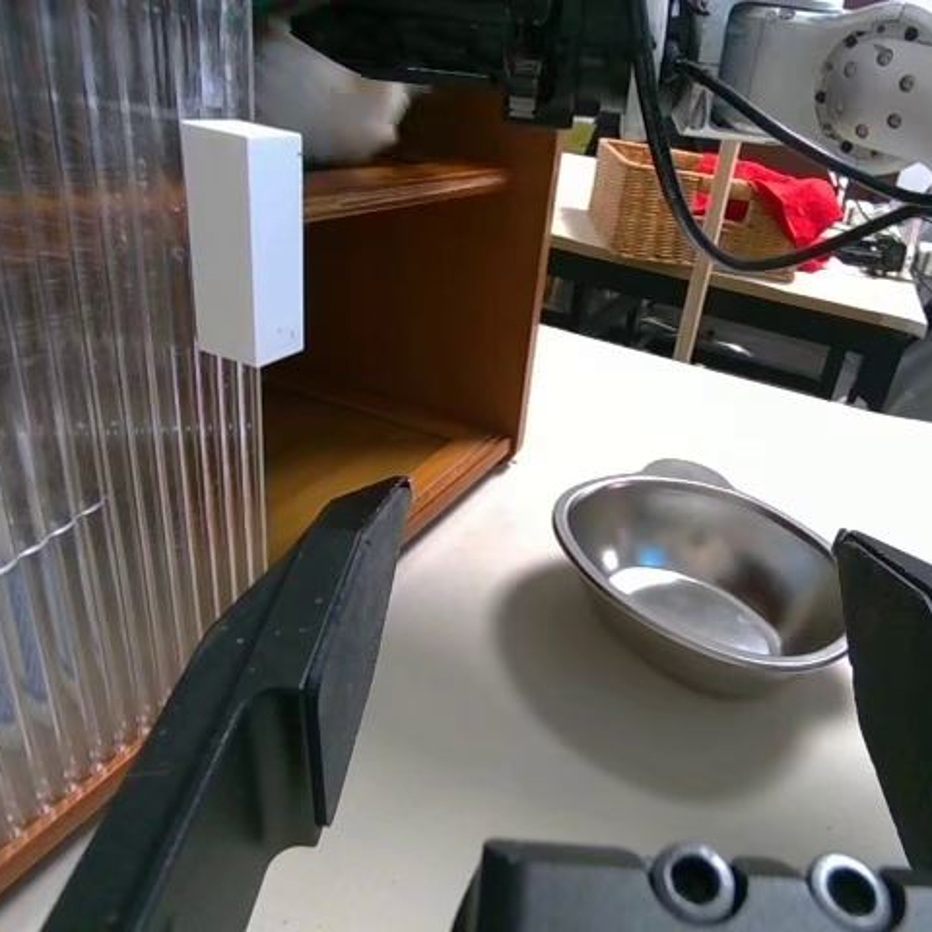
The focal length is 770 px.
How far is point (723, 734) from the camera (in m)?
0.318
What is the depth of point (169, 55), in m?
0.174
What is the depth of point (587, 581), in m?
0.334
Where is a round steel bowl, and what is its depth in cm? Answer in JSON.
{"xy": [719, 587], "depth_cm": 40.5}
